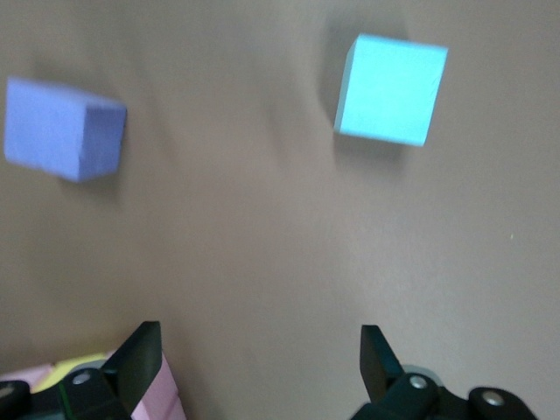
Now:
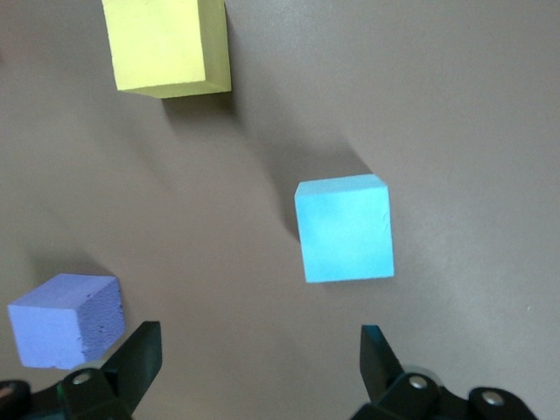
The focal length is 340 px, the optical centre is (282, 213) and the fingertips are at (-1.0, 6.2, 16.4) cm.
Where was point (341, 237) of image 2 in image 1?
[388, 92]
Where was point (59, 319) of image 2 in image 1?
[64, 111]
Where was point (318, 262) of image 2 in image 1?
[357, 112]
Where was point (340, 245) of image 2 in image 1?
[384, 99]
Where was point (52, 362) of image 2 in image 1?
[41, 156]
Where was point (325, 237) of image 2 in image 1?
[372, 87]
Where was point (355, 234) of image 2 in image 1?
[402, 92]
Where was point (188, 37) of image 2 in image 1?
out of view
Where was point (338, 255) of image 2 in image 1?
[378, 109]
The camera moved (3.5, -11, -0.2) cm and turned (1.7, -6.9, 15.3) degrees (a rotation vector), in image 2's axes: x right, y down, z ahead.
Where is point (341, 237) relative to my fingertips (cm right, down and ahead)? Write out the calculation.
In image 1: (388, 92)
Lens distortion: small
Without the rotation = (388, 92) rotated by (-1.7, 6.9, -15.3) degrees = (397, 69)
Parallax in y = 69 − 237 = -168 px
Pixels from centre = 69 − 213 = -144 px
Depth = (focal length × move down − pixels from centre × move ahead) / parallax = (340 × (-11) − (-144) × (-0.2)) / (-168) = (-3740 − 28.8) / (-168) = -3768.8 / (-168) = 22.4 cm
Right of the camera = (x − centre x) × depth / focal length = (341 − 282) × 22.4 / 340 = 3.9 cm
Down from the camera = (y − centre y) × depth / focal length = (237 − 213) × 22.4 / 340 = 1.6 cm
Offset = (right, down, depth) − fingertips = (3.9, 1.6, 22.4) − (-1.0, 6.2, 16.4) = (4.9, -4.6, 6.0) cm
Between the fingers? no
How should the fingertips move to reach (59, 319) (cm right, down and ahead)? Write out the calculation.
In image 1: (64, 111)
Lens distortion: small
Without the rotation = (64, 111) rotated by (-1.7, 6.9, -15.3) degrees = (103, 180)
Parallax in y = 180 − 319 = -139 px
Pixels from centre = 180 − 213 = -33 px
Depth = (focal length × move down − pixels from centre × move ahead) / parallax = (340 × (-11) − (-33) × (-0.2)) / (-139) = (-3740 − 6.6) / (-139) = -3746.6 / (-139) = 27.0 cm
Right of the camera ≈ -17.9 cm
Down from the camera ≈ 8.5 cm
Offset = (right, down, depth) − fingertips = (-17.9, 8.5, 27.0) − (-1.0, 6.2, 16.4) = (-16.9, 2.3, 10.6) cm
Between the fingers? no
